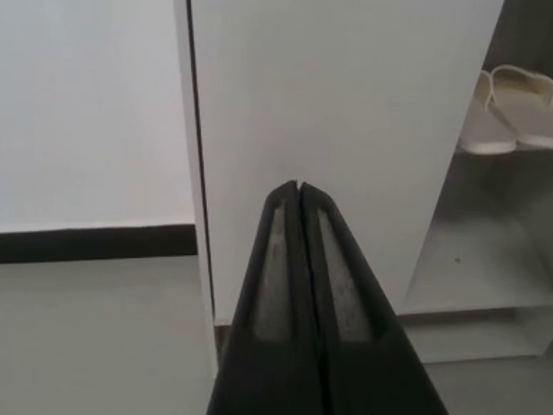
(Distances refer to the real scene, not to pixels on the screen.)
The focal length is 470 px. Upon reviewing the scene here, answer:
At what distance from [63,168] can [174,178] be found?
189 millimetres

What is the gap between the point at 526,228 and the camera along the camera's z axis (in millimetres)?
820

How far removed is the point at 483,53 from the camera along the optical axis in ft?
1.433

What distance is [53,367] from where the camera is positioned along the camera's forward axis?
29.59 inches

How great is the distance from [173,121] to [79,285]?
36.5cm

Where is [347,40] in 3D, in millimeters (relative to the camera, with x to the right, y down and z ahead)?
(60, -144, 410)

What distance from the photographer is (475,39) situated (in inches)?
16.84

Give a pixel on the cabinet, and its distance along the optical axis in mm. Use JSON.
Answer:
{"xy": [476, 263], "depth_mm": 768}

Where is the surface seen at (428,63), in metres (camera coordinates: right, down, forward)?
(0.138, -0.131, 0.436)

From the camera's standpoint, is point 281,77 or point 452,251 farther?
point 452,251

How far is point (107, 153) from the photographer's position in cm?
78.6

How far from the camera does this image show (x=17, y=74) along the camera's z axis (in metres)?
0.691

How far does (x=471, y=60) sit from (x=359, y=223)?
0.204m

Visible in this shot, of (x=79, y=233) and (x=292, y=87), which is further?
(x=79, y=233)

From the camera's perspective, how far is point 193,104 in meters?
0.413

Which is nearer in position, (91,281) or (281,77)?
(281,77)

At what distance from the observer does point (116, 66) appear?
2.298 ft

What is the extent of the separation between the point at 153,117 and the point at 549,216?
25.74 inches
